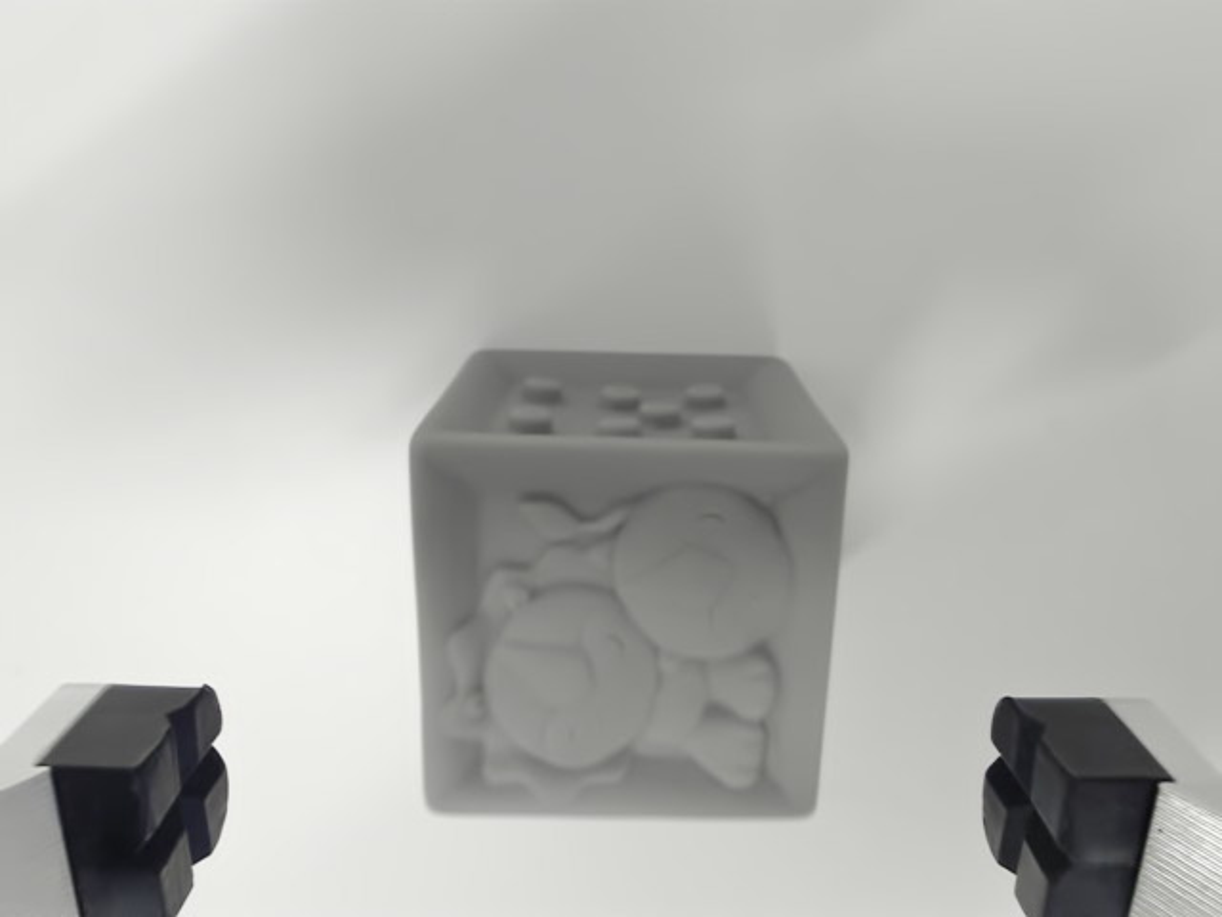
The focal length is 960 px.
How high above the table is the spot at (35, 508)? 0.00 m
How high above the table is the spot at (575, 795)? 0.05 m
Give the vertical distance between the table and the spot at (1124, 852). 0.09 m
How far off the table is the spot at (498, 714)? 0.05 m
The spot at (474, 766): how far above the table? 0.05 m
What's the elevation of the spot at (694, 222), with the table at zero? 0.00 m
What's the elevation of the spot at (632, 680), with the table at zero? 0.05 m
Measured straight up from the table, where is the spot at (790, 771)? 0.05 m
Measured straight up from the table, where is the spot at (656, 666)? 0.05 m
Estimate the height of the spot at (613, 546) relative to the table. 0.05 m
